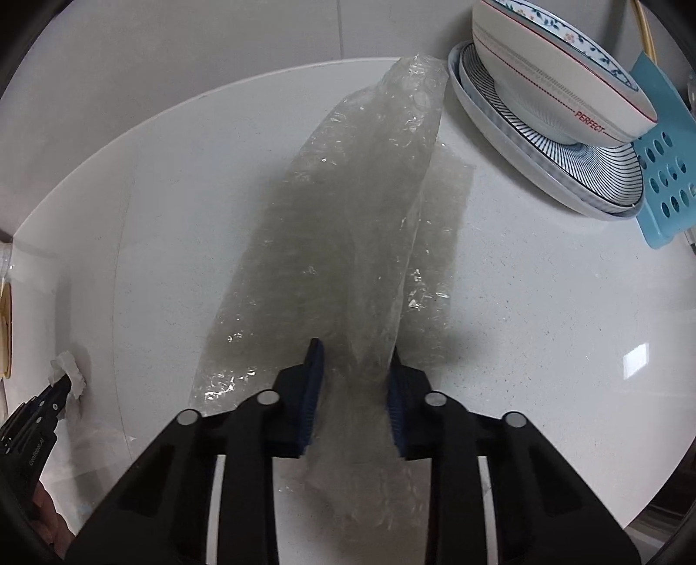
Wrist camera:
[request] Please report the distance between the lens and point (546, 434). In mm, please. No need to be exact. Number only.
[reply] 114
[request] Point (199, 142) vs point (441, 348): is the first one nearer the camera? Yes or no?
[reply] no
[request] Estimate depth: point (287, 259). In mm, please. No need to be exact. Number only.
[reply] 138
